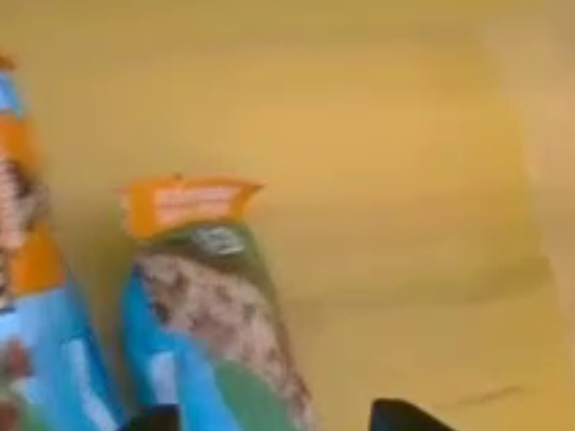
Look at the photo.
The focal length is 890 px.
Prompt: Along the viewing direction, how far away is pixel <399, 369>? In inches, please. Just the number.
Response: 8.3

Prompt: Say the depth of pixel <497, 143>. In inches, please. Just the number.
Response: 9.3

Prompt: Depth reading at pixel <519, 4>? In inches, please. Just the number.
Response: 9.9

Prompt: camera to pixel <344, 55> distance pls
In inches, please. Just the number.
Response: 8.7

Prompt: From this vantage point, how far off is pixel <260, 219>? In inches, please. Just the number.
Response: 7.9

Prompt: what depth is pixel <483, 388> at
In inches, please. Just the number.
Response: 8.7

